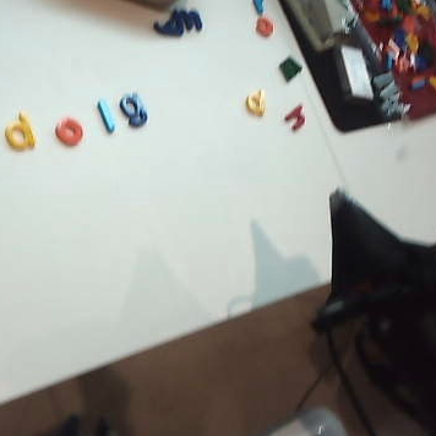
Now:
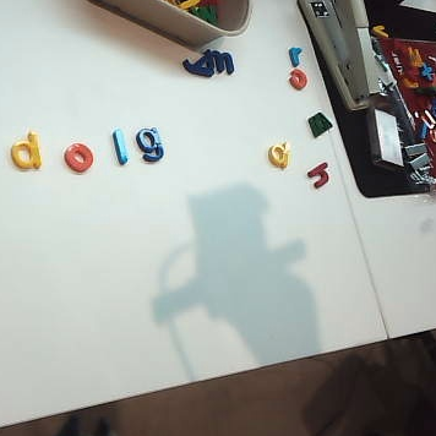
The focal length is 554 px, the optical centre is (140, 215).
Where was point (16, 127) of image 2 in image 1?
[6, 110]
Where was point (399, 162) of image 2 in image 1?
[370, 95]
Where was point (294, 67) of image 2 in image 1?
[259, 16]
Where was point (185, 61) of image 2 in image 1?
[155, 24]
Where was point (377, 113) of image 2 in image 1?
[343, 49]
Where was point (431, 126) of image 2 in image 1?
[396, 55]
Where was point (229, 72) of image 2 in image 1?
[198, 29]
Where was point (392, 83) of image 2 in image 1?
[354, 19]
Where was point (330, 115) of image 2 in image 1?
[299, 58]
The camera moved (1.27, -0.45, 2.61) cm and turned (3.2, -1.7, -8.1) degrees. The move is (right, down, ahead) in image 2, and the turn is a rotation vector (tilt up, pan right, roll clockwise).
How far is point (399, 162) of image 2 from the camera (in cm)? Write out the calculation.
Match in image 1: (370, 95)
Lens distortion: small
With the camera's turn undone = (370, 95) rotated by (-3.2, 1.7, 8.1) degrees = (400, 160)
Parallax in y = 160 - 162 = -2 px, too small to triangulate
Depth ≈ 68.7 cm
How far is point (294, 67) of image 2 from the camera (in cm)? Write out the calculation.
Match in image 1: (259, 16)
Lens distortion: small
With the camera's turn undone = (259, 16) rotated by (-3.2, 1.7, 8.1) degrees = (299, 68)
Parallax in x = 299 - 294 = 5 px, too small to triangulate
Depth ≈ 66.3 cm
